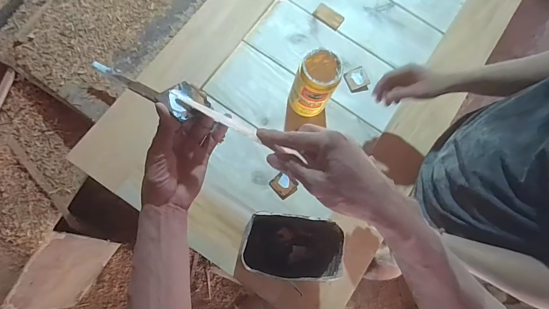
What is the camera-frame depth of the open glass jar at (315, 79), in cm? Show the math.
Edges: (331, 51), (299, 115)
Actual span across the line of sight ≈ 16.4 cm
Span in pixels = √((331 - 299)² + (115 - 51)²) = 72 px
Focal length ≈ 320 px
Distance = focal length × actual span / span in pixels = 320 × 16.4 / 72 = 72.9 cm
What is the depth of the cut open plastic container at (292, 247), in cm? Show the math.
Edges: (243, 242), (342, 254)
Actual span across the line of sight ≈ 21.5 cm
Span in pixels = √((342 - 243)² + (254 - 242)²) = 100 px
Distance = focal length × actual span / span in pixels = 320 × 21.5 / 100 = 68.8 cm
